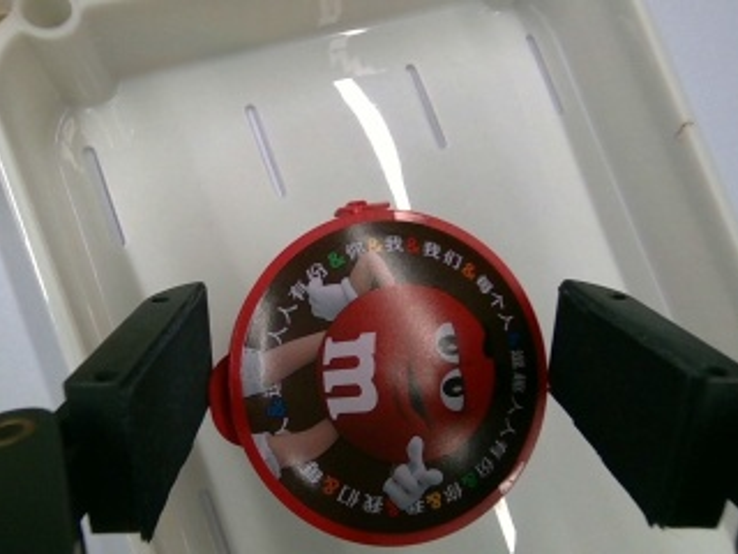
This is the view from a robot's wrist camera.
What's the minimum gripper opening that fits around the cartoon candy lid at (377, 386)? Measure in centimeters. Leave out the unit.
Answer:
5.5
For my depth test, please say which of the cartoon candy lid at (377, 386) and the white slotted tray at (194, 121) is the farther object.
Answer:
white slotted tray
